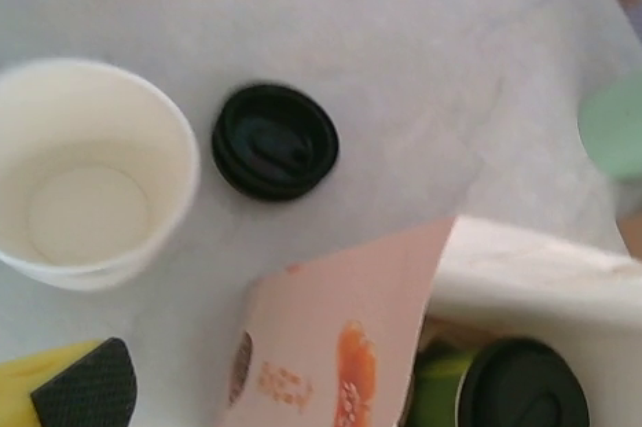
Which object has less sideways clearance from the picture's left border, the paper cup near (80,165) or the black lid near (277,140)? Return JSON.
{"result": "the paper cup"}
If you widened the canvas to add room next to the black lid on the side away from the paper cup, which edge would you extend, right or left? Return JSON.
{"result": "right"}
